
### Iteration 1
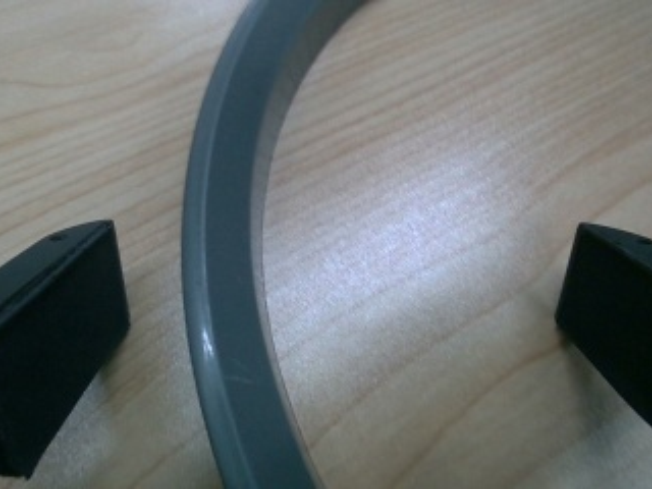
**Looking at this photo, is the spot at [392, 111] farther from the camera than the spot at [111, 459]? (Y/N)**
Y


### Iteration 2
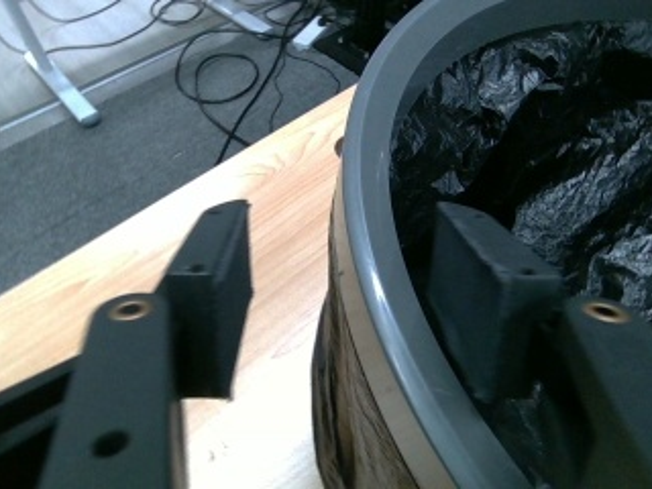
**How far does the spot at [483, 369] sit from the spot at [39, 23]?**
~231.0 cm

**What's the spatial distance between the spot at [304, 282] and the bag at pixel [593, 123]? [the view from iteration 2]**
~26.6 cm

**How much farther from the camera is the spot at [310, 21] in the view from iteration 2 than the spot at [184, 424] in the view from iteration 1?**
171.9 cm

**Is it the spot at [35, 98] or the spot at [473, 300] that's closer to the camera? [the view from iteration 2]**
the spot at [473, 300]

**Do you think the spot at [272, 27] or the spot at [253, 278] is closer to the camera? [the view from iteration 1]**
the spot at [253, 278]

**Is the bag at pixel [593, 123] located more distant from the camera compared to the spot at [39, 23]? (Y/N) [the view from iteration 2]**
N

